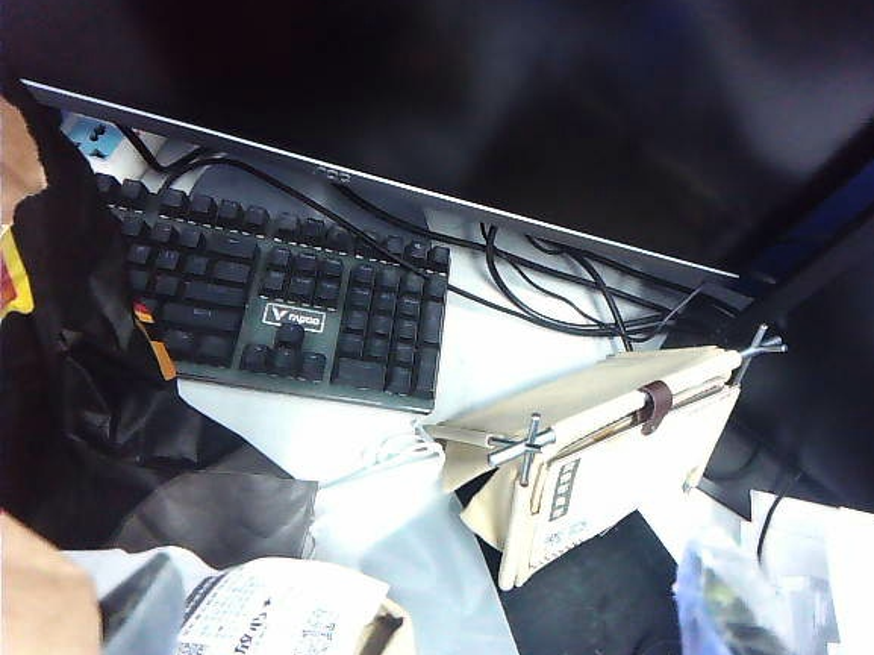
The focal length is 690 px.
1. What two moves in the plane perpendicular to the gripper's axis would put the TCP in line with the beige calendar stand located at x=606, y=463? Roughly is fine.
The in-plane displacement from the gripper axis to the beige calendar stand located at x=606, y=463 amounts to 0.08 metres to the right and 0.25 metres down.
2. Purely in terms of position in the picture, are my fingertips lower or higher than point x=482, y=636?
In the picture, the fingertips appear higher than point x=482, y=636.
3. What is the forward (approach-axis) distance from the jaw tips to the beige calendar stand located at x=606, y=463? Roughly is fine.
The fingertips would draw level with the beige calendar stand after a forward move of 0.27 metres.
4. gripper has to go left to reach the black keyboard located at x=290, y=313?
Yep.
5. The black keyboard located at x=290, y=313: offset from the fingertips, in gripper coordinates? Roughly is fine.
The hand-frame displacement from the fingertips to the black keyboard located at x=290, y=313 is 0.15 metres to the left, 0.20 metres down and 0.36 metres forward.
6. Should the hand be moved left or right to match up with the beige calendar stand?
To line up with the beige calendar stand, the gripper must shift right.
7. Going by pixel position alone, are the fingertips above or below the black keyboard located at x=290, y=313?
In the camera image, the fingertips are below the black keyboard located at x=290, y=313.
